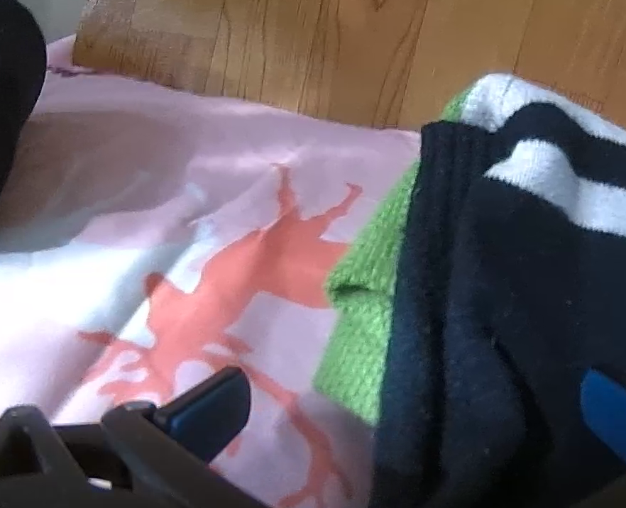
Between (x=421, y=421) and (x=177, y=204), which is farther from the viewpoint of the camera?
(x=177, y=204)

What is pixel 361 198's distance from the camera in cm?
30.5

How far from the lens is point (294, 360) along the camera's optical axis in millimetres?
187

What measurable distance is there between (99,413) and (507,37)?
1.322 ft

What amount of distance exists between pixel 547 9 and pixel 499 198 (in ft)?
1.056

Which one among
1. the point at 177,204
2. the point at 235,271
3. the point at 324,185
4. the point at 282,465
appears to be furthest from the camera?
the point at 324,185

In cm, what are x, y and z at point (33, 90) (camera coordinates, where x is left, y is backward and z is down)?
(17.2, -27.3, -9.4)

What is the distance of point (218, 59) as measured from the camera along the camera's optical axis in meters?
0.444

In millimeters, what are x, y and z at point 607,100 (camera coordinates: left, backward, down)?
(-254, -395, -137)

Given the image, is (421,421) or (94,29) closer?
(421,421)

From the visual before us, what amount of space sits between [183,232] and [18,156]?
0.444 feet

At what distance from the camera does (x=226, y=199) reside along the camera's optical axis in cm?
28.0

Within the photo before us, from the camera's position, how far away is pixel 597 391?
0.113m

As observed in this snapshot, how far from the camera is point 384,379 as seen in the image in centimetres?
13.6

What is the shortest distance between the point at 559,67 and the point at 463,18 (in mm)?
93

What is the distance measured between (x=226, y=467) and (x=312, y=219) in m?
0.155

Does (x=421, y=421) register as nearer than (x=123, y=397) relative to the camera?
Yes

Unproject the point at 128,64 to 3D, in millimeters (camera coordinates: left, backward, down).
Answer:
(179, -449, -171)

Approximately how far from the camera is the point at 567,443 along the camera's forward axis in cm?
12.5

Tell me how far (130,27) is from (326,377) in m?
0.411

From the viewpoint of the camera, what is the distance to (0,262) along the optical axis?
0.202m

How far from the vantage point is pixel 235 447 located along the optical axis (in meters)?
0.151

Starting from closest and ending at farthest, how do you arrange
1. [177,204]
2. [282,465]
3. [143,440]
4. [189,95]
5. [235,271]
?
[143,440], [282,465], [235,271], [177,204], [189,95]
